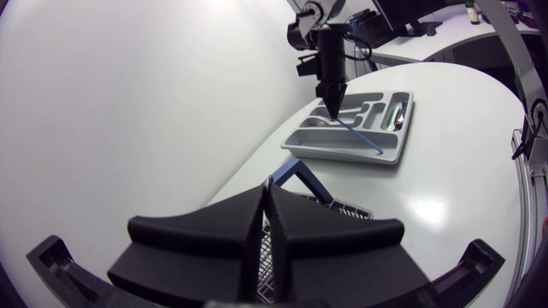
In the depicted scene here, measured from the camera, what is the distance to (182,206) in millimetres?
645

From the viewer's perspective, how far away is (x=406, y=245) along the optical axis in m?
0.208

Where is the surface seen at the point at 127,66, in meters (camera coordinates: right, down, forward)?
(-0.492, -0.260, 0.524)

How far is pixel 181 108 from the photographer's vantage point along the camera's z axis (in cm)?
65.7

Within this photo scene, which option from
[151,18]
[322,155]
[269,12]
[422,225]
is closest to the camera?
[422,225]

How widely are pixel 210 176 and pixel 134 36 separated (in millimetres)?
627

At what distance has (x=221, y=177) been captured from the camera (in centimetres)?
74.7

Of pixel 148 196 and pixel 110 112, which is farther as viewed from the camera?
pixel 148 196

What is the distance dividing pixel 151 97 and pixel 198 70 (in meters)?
0.212

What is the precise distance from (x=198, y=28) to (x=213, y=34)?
7.5 cm

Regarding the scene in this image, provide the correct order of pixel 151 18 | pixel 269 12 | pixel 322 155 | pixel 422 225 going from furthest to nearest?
pixel 269 12 → pixel 151 18 → pixel 322 155 → pixel 422 225

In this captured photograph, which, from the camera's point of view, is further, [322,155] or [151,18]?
[151,18]

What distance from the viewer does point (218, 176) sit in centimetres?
74.1

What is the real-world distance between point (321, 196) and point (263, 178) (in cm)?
39.3

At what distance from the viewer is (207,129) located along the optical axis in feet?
2.361

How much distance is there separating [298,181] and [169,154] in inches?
17.74

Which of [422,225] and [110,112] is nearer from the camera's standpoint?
[422,225]

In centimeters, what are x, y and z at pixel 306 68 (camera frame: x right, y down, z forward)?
(8.4, -14.8, 38.2)

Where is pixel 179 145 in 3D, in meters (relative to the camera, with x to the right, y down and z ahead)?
(-0.311, 0.020, 0.651)

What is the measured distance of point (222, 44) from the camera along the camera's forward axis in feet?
2.482

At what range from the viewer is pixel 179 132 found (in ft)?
2.140

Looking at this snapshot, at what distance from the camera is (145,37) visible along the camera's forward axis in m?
0.557

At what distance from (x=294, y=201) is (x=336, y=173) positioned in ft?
1.347
